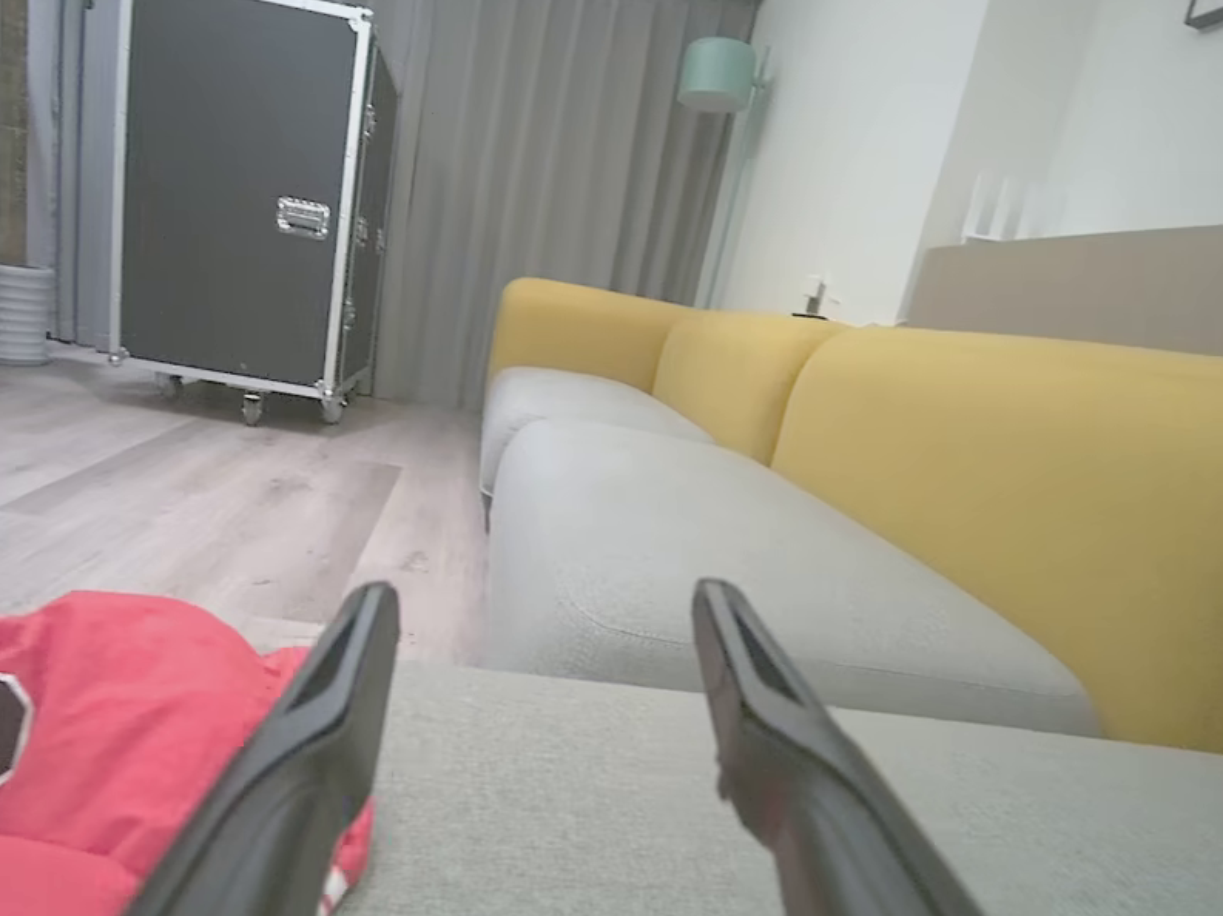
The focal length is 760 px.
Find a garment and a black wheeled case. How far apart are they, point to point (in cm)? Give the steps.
Garment: at (60, 761), depth ~ 25.0 cm
Black wheeled case: at (247, 188), depth ~ 229.8 cm
Gap across the image ~ 139.2 cm
Depth gap = 229.8 - 25.0 = 204.8 cm
Distance = sqrt(gap across the image**2 + depth gap**2) = sqrt(139.2**2 + 204.8**2) = 247.6 cm
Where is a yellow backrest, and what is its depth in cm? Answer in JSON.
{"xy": [1094, 514], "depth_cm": 82.7}
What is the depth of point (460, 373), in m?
3.60
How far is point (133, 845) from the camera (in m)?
0.23
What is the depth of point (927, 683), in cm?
69.5
